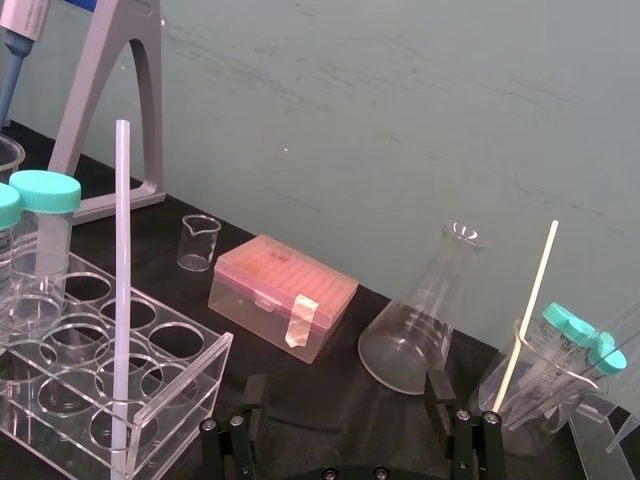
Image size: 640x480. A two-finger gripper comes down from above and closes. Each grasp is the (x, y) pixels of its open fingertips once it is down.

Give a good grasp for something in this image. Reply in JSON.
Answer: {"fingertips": [[168, 242], [225, 252]]}

